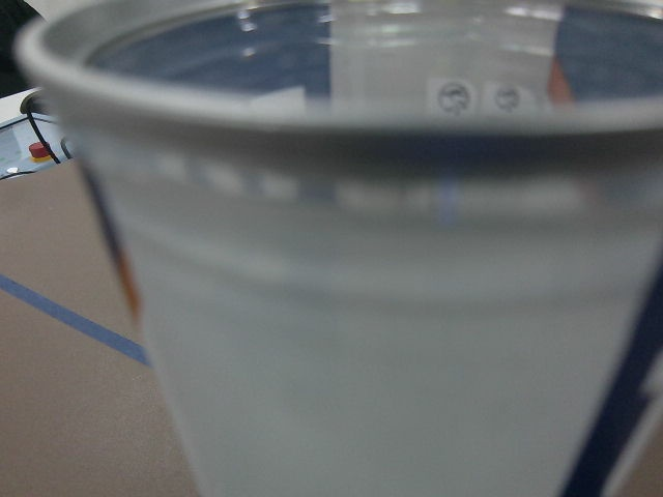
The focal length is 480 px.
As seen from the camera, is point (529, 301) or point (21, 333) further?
point (21, 333)

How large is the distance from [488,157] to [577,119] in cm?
3.9

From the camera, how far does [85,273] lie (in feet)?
1.192

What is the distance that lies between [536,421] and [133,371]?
222mm

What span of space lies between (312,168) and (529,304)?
0.092 metres

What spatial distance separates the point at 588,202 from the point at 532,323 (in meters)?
0.052

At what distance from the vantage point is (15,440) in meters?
0.248

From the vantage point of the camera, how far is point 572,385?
17.1cm

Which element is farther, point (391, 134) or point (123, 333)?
point (123, 333)

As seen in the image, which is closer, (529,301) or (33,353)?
(529,301)

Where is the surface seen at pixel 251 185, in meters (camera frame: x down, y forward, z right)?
(-0.025, 0.184, -0.031)

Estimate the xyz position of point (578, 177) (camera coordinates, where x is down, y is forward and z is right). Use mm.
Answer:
(-27, 180, 93)

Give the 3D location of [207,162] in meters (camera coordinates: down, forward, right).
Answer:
(-0.035, 0.188, -0.049)

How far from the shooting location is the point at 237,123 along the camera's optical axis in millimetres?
179

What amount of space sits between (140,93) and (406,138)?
0.109 meters

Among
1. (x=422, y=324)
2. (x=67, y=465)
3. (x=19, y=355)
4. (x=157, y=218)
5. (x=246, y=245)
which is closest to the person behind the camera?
(x=422, y=324)

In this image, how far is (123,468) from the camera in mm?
234

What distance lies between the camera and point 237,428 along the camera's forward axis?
0.585 feet

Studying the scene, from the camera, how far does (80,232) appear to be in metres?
0.411

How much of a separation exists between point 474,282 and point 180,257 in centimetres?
11.7

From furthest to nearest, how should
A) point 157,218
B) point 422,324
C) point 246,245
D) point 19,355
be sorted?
1. point 19,355
2. point 157,218
3. point 246,245
4. point 422,324

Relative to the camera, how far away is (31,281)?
35.7 centimetres

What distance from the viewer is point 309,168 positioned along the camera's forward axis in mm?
178
